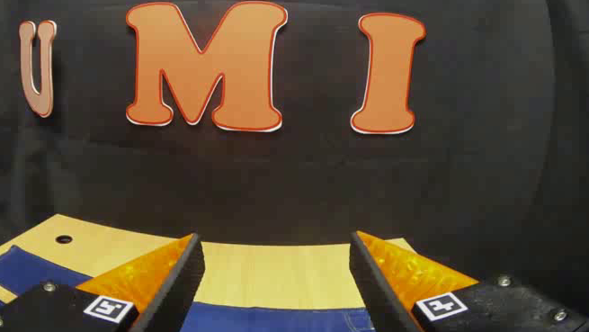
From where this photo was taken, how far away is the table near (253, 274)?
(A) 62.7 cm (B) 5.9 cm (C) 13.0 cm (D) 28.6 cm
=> A
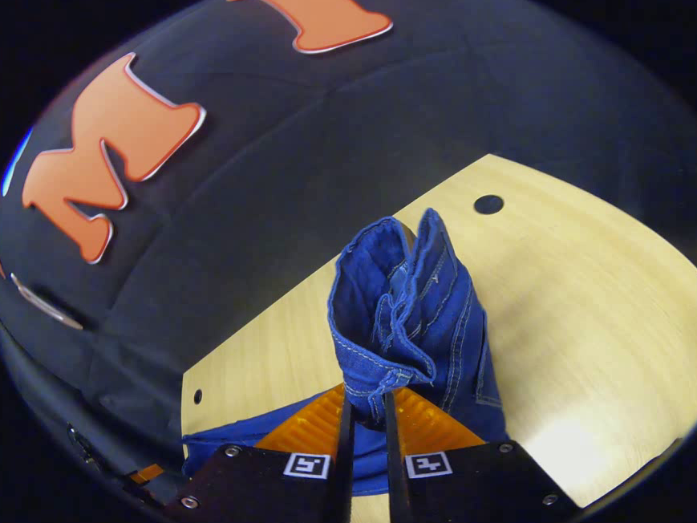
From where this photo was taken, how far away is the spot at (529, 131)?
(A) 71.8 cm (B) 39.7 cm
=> B
